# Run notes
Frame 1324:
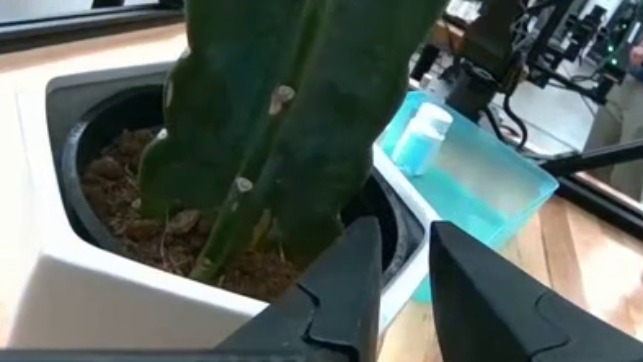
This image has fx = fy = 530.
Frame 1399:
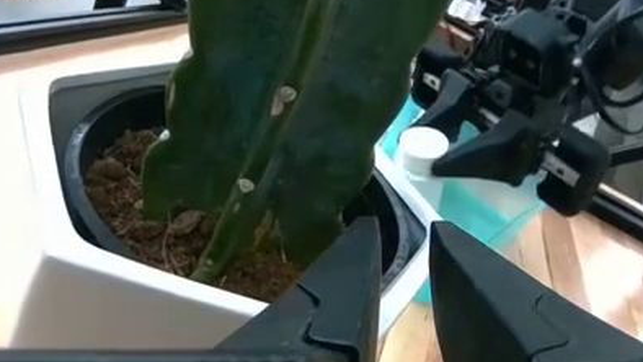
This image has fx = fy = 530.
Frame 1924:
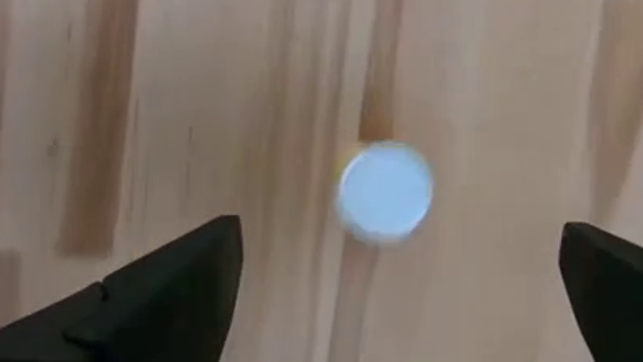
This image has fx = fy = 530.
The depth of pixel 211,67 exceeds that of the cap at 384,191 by 5.8 centimeters.
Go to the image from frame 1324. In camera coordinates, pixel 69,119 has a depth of 16.9 centimeters.
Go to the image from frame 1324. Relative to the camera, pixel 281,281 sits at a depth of 17.4 centimeters.
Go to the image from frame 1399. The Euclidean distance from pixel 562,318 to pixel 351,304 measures 2.7 centimeters.
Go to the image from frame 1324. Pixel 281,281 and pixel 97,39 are 46.6 centimeters apart.
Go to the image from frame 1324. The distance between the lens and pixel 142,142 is 19.5 centimeters.
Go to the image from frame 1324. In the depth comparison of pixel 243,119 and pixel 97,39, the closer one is pixel 243,119.
